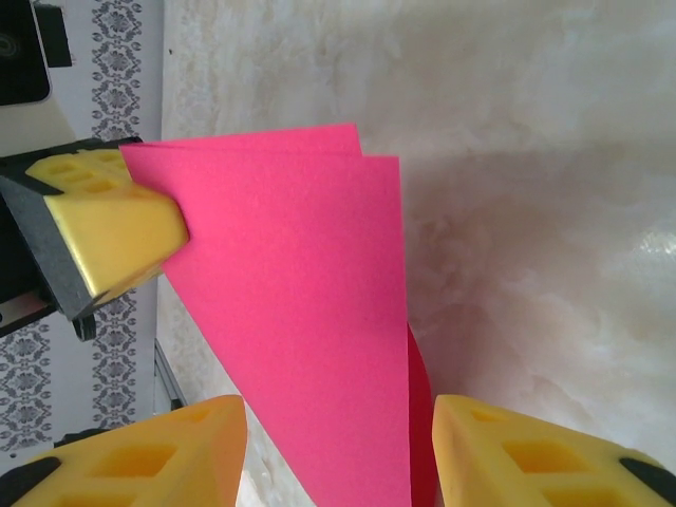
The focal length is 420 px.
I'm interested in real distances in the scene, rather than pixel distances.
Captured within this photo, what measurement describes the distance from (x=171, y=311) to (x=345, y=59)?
1.688 feet

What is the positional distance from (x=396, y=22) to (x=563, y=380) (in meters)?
0.16

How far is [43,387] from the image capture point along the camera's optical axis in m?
0.68

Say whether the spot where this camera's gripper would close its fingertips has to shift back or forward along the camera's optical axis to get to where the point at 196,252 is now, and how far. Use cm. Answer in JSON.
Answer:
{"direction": "forward", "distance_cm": 4.1}

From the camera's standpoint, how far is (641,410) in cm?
10.3

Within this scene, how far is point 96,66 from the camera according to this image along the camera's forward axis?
65.9cm

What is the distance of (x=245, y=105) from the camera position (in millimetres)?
348

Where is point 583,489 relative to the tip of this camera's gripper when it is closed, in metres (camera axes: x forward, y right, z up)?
(-0.037, 0.033, 0.003)

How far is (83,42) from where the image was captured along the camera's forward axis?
646mm

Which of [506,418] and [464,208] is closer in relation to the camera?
[506,418]

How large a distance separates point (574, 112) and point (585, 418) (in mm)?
86

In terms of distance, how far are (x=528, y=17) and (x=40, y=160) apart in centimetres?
17.2

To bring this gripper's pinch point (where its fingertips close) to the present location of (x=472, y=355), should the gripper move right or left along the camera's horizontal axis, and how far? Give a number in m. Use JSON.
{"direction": "right", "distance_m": 0.047}

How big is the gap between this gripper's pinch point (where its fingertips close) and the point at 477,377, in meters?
0.07

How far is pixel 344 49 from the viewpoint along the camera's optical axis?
0.716ft

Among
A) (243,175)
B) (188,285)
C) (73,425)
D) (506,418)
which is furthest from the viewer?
(73,425)

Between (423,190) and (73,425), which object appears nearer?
(423,190)

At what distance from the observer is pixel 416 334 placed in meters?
0.17

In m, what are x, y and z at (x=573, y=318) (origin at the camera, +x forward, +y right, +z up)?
(0.118, 0.067, -0.017)

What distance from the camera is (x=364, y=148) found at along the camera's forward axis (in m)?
0.20

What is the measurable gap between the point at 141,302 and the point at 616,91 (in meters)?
0.77

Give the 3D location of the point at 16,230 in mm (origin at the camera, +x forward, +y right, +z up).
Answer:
(140, -110, 9)

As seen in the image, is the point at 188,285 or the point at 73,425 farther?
the point at 73,425

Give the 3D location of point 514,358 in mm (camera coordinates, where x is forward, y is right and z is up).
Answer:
(133, 57, -32)

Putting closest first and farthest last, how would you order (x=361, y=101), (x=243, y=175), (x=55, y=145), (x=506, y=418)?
(x=506, y=418), (x=243, y=175), (x=55, y=145), (x=361, y=101)

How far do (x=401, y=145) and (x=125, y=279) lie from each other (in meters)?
0.12

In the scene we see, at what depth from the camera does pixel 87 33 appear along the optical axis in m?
0.65
